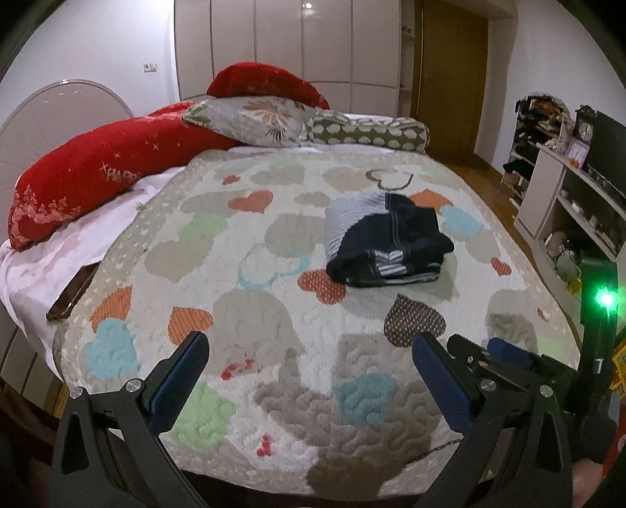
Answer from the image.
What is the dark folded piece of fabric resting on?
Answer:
The dark folded fabric is on the quilt that covers the bed.
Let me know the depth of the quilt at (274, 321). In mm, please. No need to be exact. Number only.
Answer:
256
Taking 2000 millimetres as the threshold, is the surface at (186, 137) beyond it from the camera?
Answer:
no
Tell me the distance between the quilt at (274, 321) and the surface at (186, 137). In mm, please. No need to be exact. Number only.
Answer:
700
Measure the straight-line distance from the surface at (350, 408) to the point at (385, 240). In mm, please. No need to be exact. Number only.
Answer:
199
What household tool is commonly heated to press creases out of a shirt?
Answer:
A clothes iron
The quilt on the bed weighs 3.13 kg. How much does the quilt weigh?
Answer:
The quilt weighs 3.13 kg.
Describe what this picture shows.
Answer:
A gripper reaches toward a bed with a heart-patterned quilt, a dark folded garment and several pillows, in a bedroom with a wooden door and shelving on the right.
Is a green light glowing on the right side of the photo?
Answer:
Yes, a green light is glowing on the right side.
